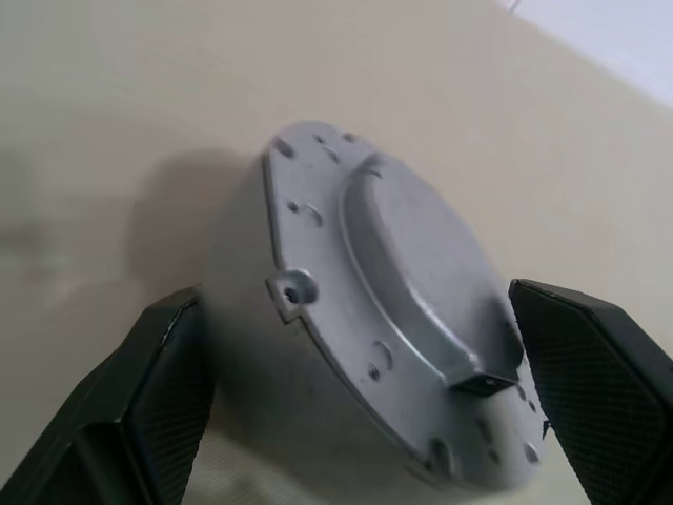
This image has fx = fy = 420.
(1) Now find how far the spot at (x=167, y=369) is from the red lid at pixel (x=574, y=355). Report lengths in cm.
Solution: There isn't a red lid in this view.
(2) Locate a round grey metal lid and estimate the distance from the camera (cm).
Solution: (x=405, y=284), 7.6 centimetres
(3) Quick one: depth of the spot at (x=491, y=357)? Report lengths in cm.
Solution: Somewhere near 8.0 centimetres.
